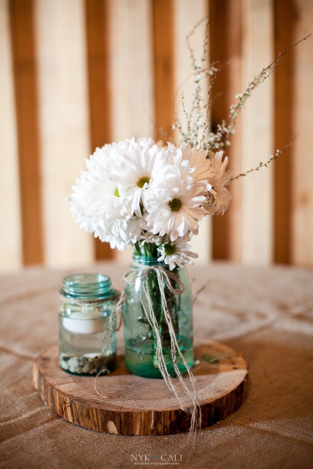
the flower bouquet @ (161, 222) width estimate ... 20.4 centimeters
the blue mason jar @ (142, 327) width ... 9.6 centimeters
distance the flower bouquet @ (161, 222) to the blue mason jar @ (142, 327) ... 18.2 centimeters
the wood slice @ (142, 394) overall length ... 27.4 centimeters
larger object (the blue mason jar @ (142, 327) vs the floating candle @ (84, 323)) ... the blue mason jar
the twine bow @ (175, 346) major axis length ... 23.5 centimeters
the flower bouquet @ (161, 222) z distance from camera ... 84.0 centimeters
